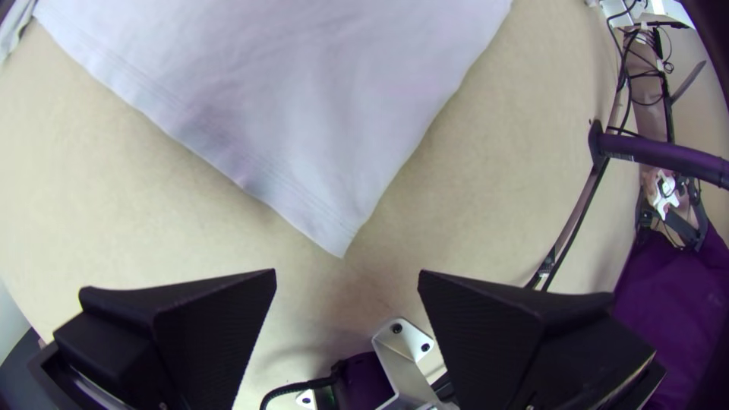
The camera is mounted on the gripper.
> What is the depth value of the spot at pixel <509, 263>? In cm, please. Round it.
Close to 19 cm.
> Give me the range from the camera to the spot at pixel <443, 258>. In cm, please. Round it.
17 cm, roughly.
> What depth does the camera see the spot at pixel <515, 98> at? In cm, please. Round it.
The camera is 16 cm from the spot at pixel <515, 98>.
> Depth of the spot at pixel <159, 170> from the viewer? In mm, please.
That's 116 mm.
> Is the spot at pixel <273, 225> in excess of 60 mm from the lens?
yes
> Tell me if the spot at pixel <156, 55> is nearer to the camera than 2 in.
no
